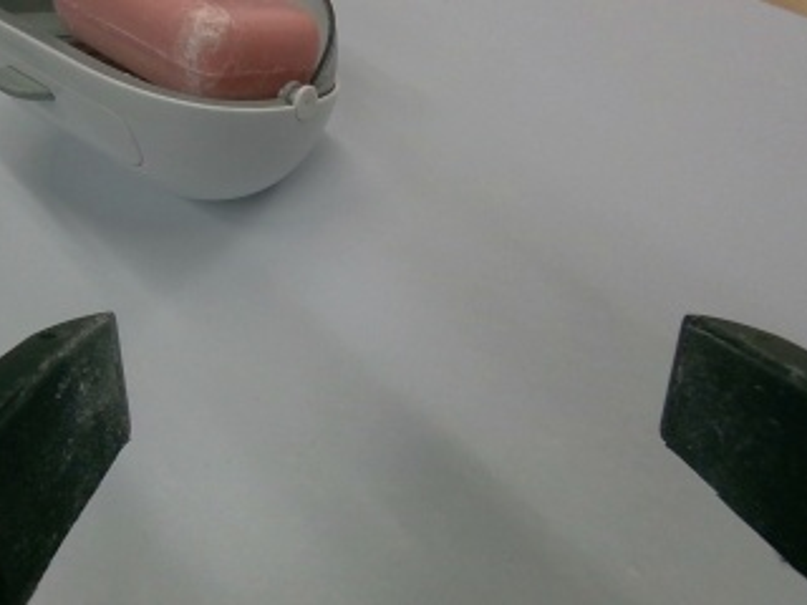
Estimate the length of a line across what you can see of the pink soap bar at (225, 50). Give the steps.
Physical span ≈ 6.8 cm
Opposite edges: (99, 50), (319, 50)
Apparent span = 319 - 99 = 220 px
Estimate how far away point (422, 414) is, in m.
0.16
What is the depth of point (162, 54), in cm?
15.6
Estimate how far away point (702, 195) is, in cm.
19.3
